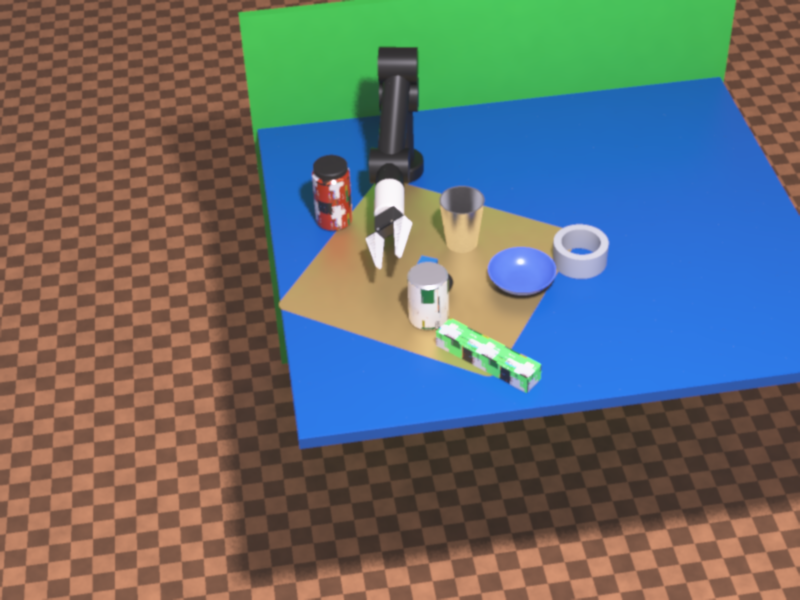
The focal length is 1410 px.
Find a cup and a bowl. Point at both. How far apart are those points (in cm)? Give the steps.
Cup: pixel (461, 217), depth ≈ 268.9 cm
Bowl: pixel (522, 270), depth ≈ 271.7 cm
Difference across the image ≈ 15.6 cm
Depth difference = 271.7 − 268.9 = 2.8 cm
Straight-line distance = √(difference across the image² + depth difference²) = √(15.6² + 2.8²) = 15.8 cm
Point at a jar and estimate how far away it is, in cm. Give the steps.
Pixel: (332, 192)
Edges: (329, 155), (334, 230)
Size in the image = √((334 − 329)² + (230 − 155)²) = 75 px
Real size ≈ 15.2 cm
Distance = focal length × real size ÷ size in the image = 1410 × 15.2 ÷ 75 = 285.8 cm
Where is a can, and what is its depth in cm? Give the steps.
Pixel: (428, 295)
Edges: (427, 262), (429, 329)
Size in the image = √((429 − 427)² + (329 − 262)²) = 67 px
Real size ≈ 12.5 cm
Distance = focal length × real size ÷ size in the image = 1410 × 12.5 ÷ 67 = 263.1 cm
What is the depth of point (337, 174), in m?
2.732
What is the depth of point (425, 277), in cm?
255.1
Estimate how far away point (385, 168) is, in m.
2.760
